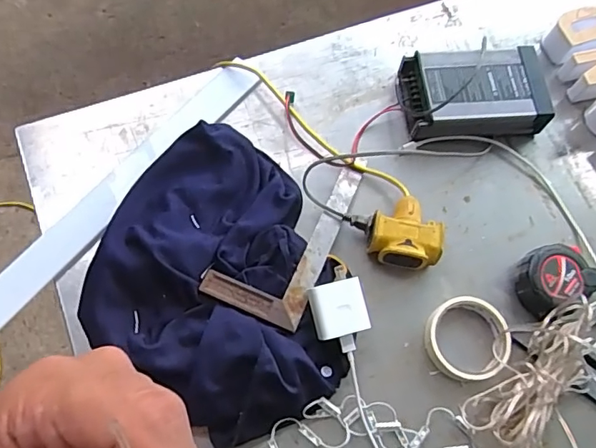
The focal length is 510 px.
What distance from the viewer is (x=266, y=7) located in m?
1.765

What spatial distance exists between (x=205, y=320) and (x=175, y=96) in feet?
1.058

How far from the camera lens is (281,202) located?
0.615 m

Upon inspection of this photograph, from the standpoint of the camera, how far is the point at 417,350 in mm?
580

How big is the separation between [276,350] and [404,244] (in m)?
0.187

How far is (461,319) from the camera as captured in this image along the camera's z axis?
59.7 cm

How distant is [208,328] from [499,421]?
316 millimetres

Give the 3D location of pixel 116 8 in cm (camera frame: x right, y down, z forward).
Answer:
(-63.8, -75.3, 178.1)

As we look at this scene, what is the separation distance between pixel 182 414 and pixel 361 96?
2.051ft

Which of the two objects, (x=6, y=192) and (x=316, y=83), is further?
(x=6, y=192)

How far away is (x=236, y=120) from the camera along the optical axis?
68.2 centimetres

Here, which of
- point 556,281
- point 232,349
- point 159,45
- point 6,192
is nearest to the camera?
point 232,349

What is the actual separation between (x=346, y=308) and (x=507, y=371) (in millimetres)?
187

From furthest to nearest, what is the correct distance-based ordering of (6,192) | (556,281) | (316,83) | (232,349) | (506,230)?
(6,192)
(316,83)
(506,230)
(556,281)
(232,349)

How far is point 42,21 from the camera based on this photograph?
70.13 inches

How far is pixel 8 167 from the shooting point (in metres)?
1.543

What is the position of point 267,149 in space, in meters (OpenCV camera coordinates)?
(-0.040, -0.098, 0.669)

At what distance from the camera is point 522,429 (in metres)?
0.517

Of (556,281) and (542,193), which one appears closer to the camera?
(556,281)

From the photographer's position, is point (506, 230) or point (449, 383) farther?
point (506, 230)

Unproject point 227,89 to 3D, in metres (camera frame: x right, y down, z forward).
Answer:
(-0.097, -0.185, 0.700)

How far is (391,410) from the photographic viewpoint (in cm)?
53.9

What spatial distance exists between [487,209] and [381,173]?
143mm
